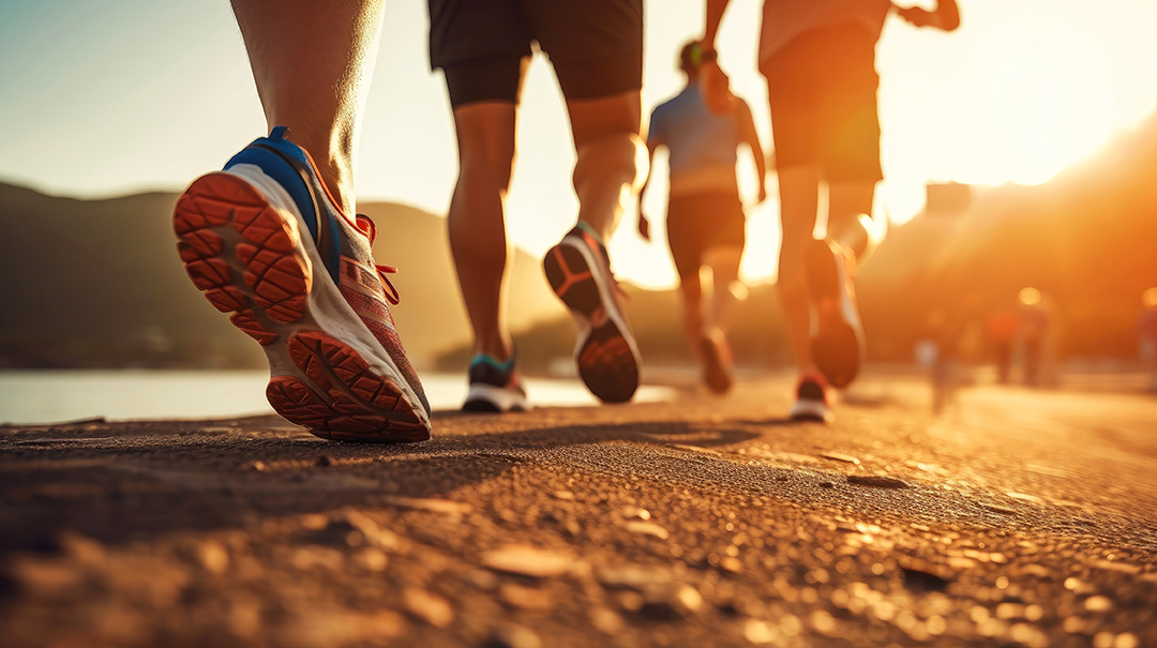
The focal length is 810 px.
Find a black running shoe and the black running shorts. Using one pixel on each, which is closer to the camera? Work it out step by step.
Black running shoe: at (594, 314), depth ≈ 123.3 cm
Black running shorts: at (826, 103), depth ≈ 190.0 cm
Compare the depths: 123.3 < 190.0
Closer to the camera: black running shoe
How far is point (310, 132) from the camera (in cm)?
92.7
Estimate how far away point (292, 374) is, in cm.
84.8
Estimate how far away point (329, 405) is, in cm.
85.6
